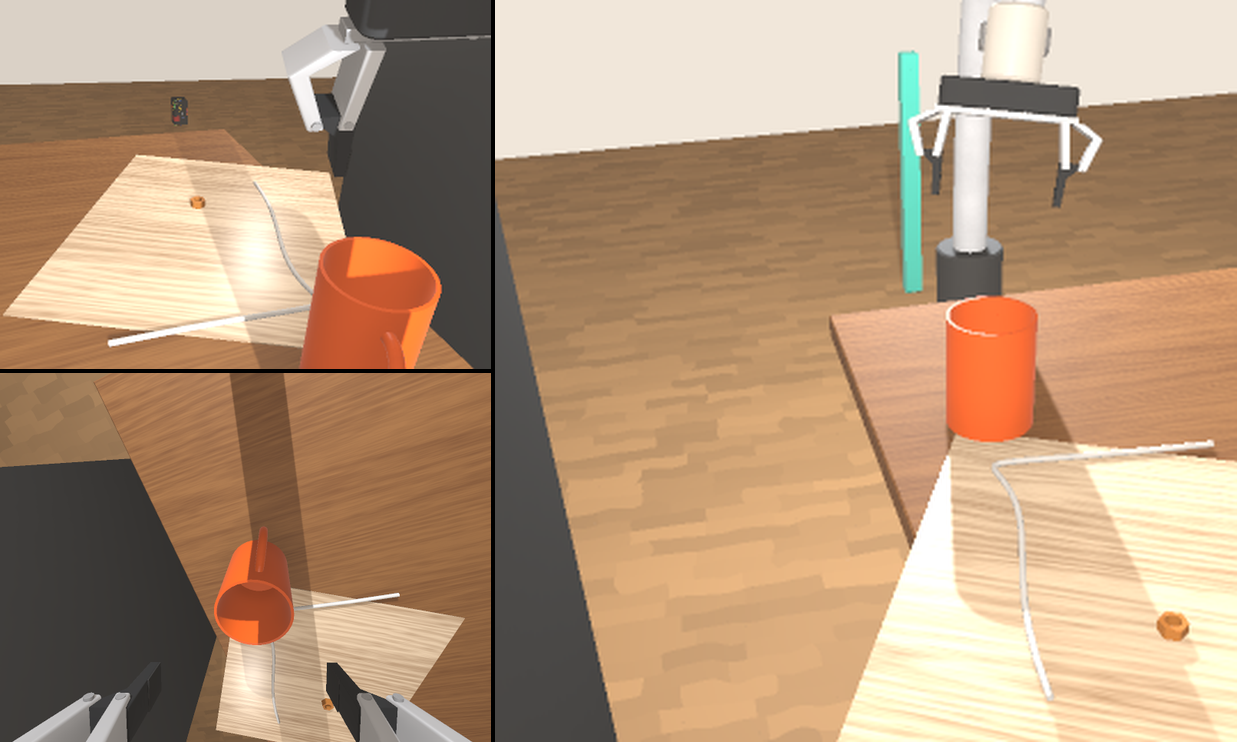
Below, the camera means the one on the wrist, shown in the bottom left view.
Now find how far the mug seen at (255, 601) is from the surface at (460, 731). [mm] Answer in a sentence. -> My estimate is 502 millimeters.
Now find how far the nut seen at (327, 704) is from the surface at (223, 700). [mm] Answer in a sentence. -> My estimate is 206 millimeters.
Now find how far the surface at (99, 589) is from the surface at (192, 414). [mm] Answer in a sentence. -> My estimate is 555 millimeters.
Now find how far the surface at (460, 627) is from the surface at (42, 396). [mm] Answer in a sentence. -> My estimate is 1644 millimeters.
Range to the nut seen at (327, 704)? [mm] Tell me briefly. -> Depth: 453 millimeters.
Where along the depth axis is the mug seen at (255, 601), counting from the camera? [mm] Answer in a sentence. -> I'd estimate 345 millimeters.
Do you think the surface at (249, 694) or the surface at (192, 414) is closer to the camera? Answer in a sentence. -> That would be the surface at (192, 414).
